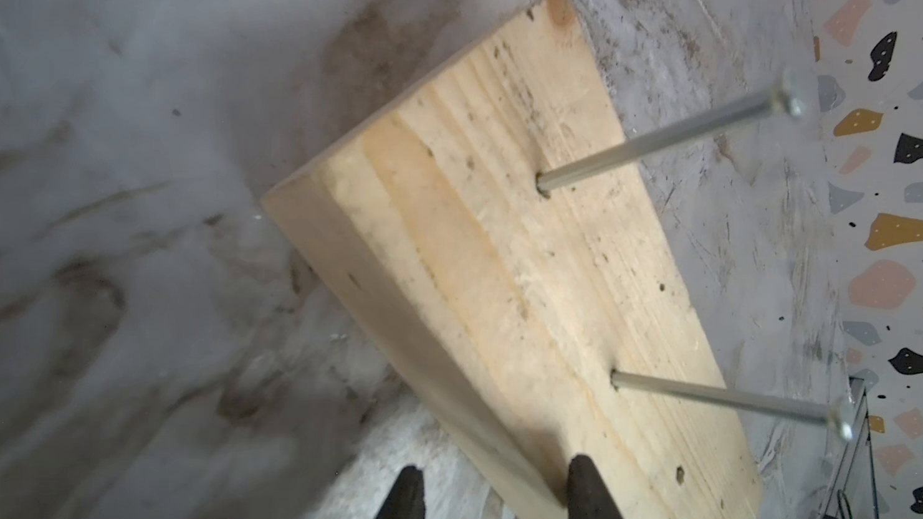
<question>Calculate the tool-frame translation, excluding approach, that aligns the gripper with the wood block. Give it in inches. Reply in plain English.</question>
<answer>Roughly 0.2 inches right and 1.7 inches up.</answer>
<question>How far does the camera sit from the wood block? Give it in inches. Reply in plain English.</question>
<answer>Estimated at 3.4 inches.</answer>
